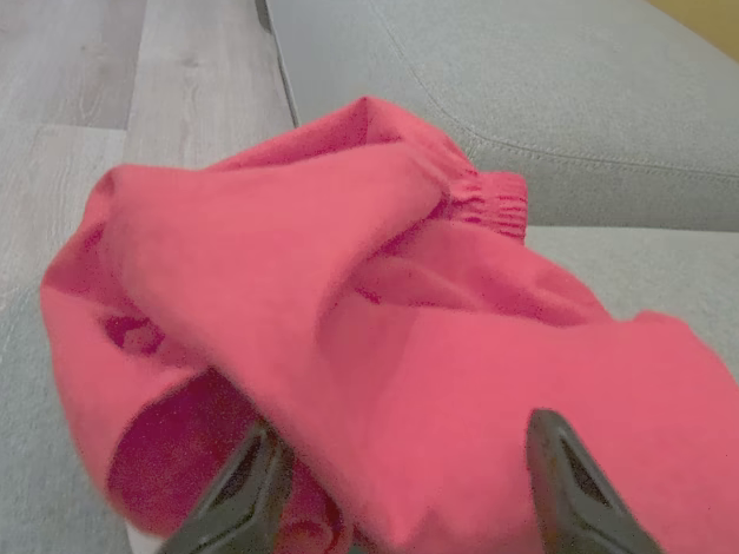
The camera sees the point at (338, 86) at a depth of 71.3 cm.
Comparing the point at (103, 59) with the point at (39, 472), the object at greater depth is the point at (103, 59).
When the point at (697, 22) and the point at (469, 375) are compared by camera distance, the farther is the point at (697, 22).
